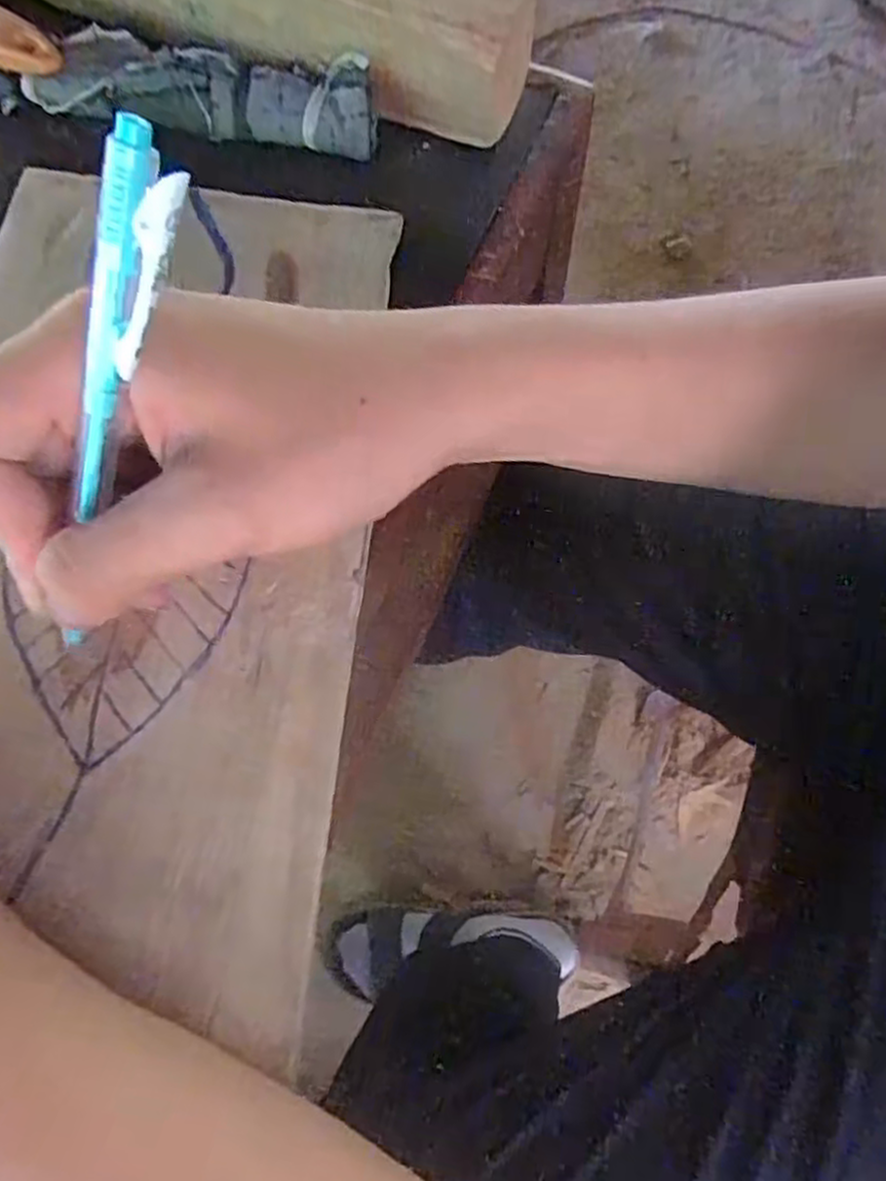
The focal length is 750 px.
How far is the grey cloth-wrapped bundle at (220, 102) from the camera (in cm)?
28.8
